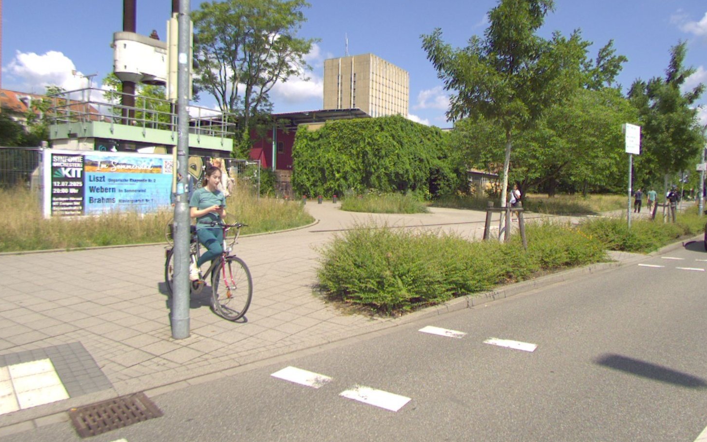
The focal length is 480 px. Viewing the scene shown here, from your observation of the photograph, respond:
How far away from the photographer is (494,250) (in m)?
7.82

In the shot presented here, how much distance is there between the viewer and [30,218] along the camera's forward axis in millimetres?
9759

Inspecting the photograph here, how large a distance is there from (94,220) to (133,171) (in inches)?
105

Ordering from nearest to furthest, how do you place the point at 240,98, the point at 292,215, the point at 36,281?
1. the point at 36,281
2. the point at 292,215
3. the point at 240,98

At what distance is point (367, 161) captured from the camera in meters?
33.3

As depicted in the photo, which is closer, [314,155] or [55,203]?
[55,203]

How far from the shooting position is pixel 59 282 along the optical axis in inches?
263

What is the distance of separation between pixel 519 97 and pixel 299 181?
28.8 meters

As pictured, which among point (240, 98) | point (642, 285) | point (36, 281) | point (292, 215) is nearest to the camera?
point (36, 281)

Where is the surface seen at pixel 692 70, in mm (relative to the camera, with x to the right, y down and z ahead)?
(11849, -5078, 16817)

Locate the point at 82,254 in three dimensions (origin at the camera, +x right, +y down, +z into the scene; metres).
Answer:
(-4.81, 0.58, 8.61)

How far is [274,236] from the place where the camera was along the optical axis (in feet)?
39.5

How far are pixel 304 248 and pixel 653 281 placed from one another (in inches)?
260

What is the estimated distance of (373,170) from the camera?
32987mm

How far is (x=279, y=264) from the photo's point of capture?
28.2ft

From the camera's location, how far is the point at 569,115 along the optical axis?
25.5 meters

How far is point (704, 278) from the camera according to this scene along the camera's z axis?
8749 millimetres

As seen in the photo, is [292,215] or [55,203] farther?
[292,215]

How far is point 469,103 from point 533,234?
2.82 m

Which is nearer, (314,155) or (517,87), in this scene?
(517,87)

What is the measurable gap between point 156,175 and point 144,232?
2.76 m

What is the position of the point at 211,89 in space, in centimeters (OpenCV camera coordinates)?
(-1296, -1162, 4356)

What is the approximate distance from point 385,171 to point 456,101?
2354 centimetres
